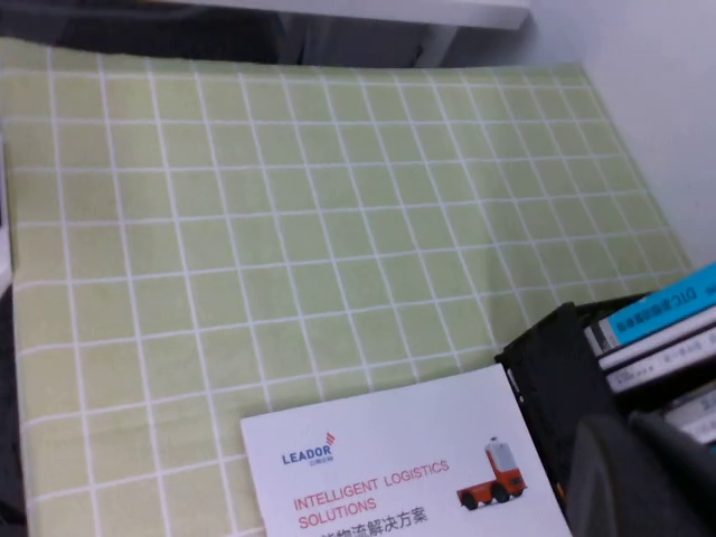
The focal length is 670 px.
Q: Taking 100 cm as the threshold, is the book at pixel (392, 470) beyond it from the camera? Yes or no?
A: no
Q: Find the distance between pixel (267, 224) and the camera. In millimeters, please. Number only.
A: 556
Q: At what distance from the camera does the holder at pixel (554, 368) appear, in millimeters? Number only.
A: 482
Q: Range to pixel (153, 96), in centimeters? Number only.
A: 59
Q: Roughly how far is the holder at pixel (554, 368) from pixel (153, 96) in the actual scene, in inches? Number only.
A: 16
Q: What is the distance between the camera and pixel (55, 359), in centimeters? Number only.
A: 46
